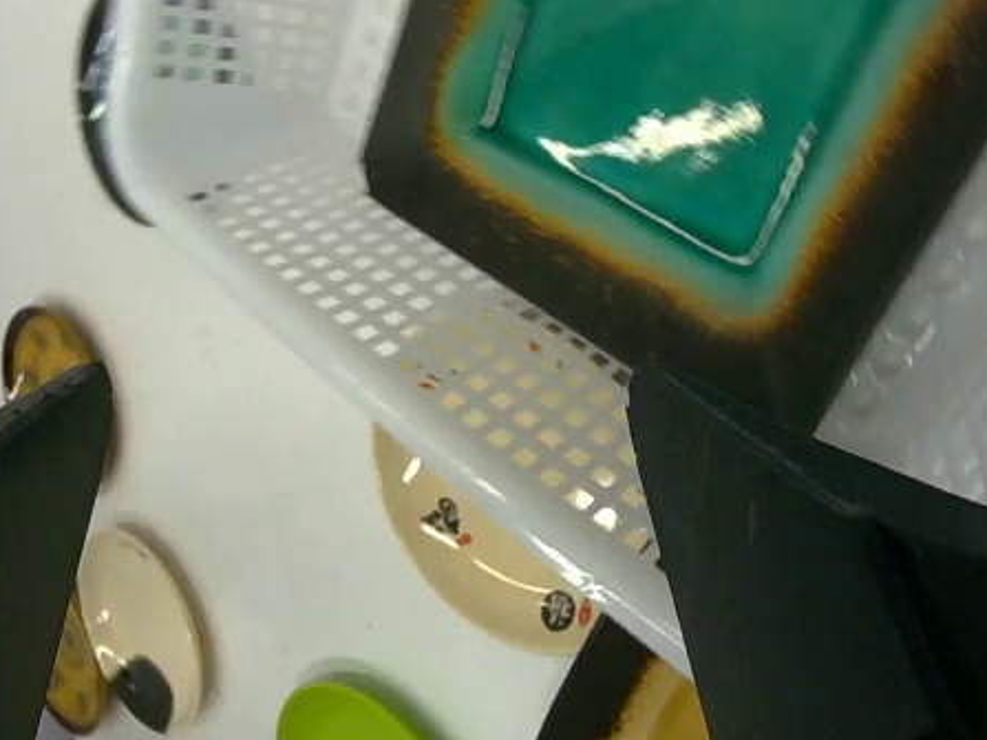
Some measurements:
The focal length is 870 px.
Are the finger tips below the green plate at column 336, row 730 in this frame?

No.

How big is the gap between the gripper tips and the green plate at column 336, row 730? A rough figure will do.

17 inches.

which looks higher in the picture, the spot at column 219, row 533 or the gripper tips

The gripper tips.

